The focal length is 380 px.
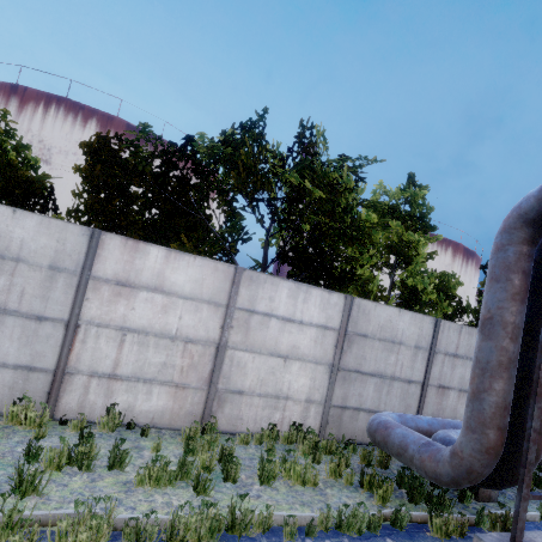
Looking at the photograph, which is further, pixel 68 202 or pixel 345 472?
pixel 68 202

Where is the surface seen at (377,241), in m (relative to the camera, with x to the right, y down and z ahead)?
(4.96, -1.33, 17.29)

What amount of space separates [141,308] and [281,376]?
3470 millimetres

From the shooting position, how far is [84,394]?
25.6 feet

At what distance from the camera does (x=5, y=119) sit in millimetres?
14285

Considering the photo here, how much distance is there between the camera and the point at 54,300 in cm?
778

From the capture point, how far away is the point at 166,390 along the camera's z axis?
27.0 ft

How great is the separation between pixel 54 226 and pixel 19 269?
3.25ft

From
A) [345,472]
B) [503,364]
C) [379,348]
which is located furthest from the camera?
[379,348]

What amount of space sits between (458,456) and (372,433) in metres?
2.14

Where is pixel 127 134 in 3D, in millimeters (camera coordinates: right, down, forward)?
(-23563, -22554, 69308)

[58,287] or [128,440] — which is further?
[58,287]

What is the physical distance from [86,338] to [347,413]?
6197mm

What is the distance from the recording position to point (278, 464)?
21.0 ft

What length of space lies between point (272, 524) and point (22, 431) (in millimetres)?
4663

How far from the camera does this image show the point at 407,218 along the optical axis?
18.8 metres

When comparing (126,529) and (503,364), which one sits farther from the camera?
(503,364)

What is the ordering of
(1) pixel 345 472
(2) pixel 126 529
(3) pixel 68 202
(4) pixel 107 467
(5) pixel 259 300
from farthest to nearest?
1. (3) pixel 68 202
2. (5) pixel 259 300
3. (1) pixel 345 472
4. (4) pixel 107 467
5. (2) pixel 126 529

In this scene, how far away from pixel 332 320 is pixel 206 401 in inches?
139

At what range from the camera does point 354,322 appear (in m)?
9.55

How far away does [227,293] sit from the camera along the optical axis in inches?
345

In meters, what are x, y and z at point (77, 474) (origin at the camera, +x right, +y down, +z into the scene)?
(-2.71, 2.90, 5.59)

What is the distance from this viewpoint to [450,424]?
8.05m
